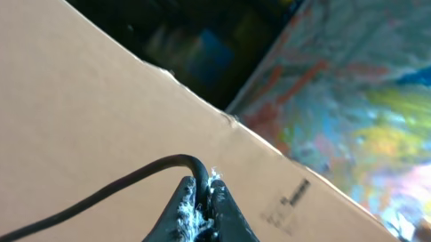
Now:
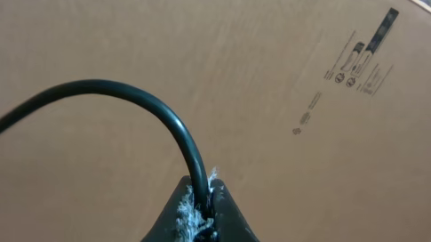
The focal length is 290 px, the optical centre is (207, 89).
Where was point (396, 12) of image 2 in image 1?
[308, 182]
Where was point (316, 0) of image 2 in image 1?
[259, 168]
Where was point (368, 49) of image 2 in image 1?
[290, 203]
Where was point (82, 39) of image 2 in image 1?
[115, 169]
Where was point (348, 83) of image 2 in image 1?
[276, 224]
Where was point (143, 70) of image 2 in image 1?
[144, 194]
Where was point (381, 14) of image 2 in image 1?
[297, 182]
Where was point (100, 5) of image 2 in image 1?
[132, 152]
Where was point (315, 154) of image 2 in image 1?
out of view
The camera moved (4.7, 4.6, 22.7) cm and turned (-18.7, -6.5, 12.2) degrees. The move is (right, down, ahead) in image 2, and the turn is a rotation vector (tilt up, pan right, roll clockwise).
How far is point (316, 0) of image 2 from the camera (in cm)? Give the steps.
Match in image 1: (259, 168)
Lens distortion: small
With the camera's turn undone = (259, 168) rotated by (18.7, 6.5, -12.2) degrees = (298, 57)
Parallax in y = 57 − 0 = 57 px
Pixels from centre = 57 − 89 = -32 px
Depth = (focal length × move down − pixels from centre × move ahead) ÷ parallax = (290 × 4.6 − (-32) × 22.7) ÷ 57 = (1334 − (-726.4)) ÷ 57 = 2060.4 ÷ 57 = 36.1 cm
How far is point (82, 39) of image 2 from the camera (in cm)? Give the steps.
Match in image 1: (115, 169)
Lens distortion: small
With the camera's turn undone = (115, 169) rotated by (18.7, 6.5, -12.2) degrees = (161, 85)
Parallax in x = 161 − 82 = 79 px
Pixels from centre = 161 − 207 = -46 px
Depth = (focal length × move right − pixels from centre × move ahead) ÷ parallax = (290 × 4.7 − (-46) × 22.7) ÷ 79 = (1363 − (-1044.2)) ÷ 79 = 2407.2 ÷ 79 = 30.5 cm
